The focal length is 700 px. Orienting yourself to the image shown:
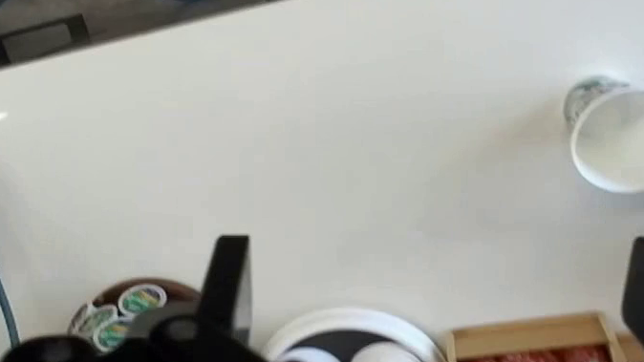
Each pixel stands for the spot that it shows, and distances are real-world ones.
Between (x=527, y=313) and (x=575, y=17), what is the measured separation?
1.028 feet

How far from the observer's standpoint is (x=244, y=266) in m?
0.143

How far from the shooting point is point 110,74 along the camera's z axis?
704 mm

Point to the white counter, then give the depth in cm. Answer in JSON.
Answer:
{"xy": [261, 129], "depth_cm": 71.2}

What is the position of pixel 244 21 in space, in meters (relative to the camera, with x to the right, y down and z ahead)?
(-0.075, -0.152, 0.669)

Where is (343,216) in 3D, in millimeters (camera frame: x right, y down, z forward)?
(22, 37, 738)

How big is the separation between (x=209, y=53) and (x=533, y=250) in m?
0.385

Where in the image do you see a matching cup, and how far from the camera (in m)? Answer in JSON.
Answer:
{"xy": [630, 137], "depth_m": 0.600}

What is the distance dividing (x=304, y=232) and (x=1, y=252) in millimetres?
362

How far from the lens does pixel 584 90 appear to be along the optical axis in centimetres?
62.7

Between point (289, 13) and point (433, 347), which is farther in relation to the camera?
point (433, 347)

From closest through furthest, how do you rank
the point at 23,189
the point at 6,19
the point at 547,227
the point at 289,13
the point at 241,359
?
the point at 241,359, the point at 289,13, the point at 547,227, the point at 23,189, the point at 6,19

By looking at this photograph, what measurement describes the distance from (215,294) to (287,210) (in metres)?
0.616

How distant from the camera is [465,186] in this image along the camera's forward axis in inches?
27.90

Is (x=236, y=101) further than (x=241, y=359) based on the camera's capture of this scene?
Yes

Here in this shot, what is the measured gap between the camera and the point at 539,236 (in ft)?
2.358

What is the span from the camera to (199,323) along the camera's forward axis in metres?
0.118

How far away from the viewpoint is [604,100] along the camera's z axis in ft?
1.790

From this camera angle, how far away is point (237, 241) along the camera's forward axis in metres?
0.150
